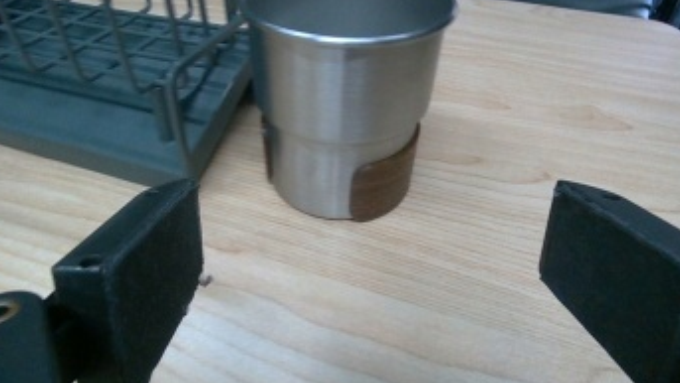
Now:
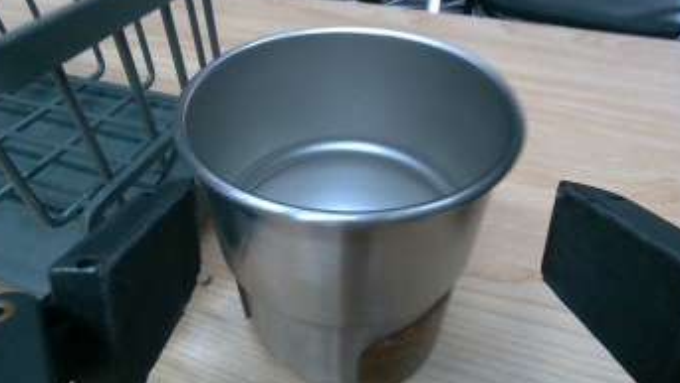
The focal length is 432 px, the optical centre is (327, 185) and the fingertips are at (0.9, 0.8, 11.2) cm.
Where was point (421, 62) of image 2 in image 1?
out of view
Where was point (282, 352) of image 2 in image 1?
[297, 188]
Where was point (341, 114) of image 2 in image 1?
[340, 16]
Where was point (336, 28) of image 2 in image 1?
out of view
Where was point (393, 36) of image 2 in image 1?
out of view
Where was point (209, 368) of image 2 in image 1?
[241, 209]
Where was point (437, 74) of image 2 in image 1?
out of view
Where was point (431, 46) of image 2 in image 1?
out of view
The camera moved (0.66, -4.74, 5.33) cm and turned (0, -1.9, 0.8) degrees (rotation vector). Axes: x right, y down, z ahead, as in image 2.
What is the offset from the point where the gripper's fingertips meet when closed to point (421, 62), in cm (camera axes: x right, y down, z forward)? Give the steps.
In image 1: out of view, so can't triangulate
Depth ≈ 12.4 cm
Right of the camera = (x − centre x) × depth ÷ focal length = (421 − 327) × 12.4 ÷ 432 = 2.7 cm
Down from the camera = (y − centre y) × depth ÷ focal length = (62 − 185) × 12.4 ÷ 432 = -3.5 cm
From the fingertips = (right, down, depth) − fingertips = (2.7, -3.5, 12.4) − (0.9, 0.8, 11.2) = (1.8, -4.3, 1.2) cm
Between the fingers? no
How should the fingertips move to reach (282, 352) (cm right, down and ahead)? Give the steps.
In image 1: (297, 188)
Lens distortion: small
With the camera's turn undone = (297, 188) rotated by (0, 1.9, -0.8) degrees = (311, 188)
Parallax in y = 188 − 352 = -164 px
Pixels from centre = 188 − 185 = 3 px
Depth = (focal length × move down − pixels from centre × move ahead) ÷ parallax = (432 × (-4.74) − 3 × 5.33) ÷ (-164) = (-2047.68 − 15.99) ÷ (-164) = -2063.67 ÷ (-164) = 12.6 cm
Right of the camera = (x − centre x) × depth ÷ focal length = (282 − 327) × 12.6 ÷ 432 = -1.3 cm
Down from the camera = (y − centre y) × depth ÷ focal length = (352 − 185) × 12.6 ÷ 432 = 4.9 cm
From the fingertips = (right, down, depth) − fingertips = (-1.3, 4.9, 12.6) − (0.9, 0.8, 11.2) = (-2.2, 4.1, 1.4) cm
Between the fingers? no
